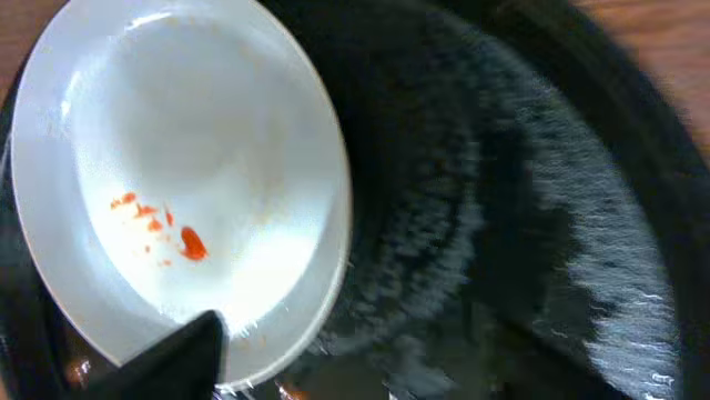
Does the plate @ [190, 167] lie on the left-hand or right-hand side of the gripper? To reach the plate @ [190, 167], the hand has to go left.
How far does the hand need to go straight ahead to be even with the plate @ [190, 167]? Along where the gripper points, the separation between its tips and the plate @ [190, 167] is 92 mm.
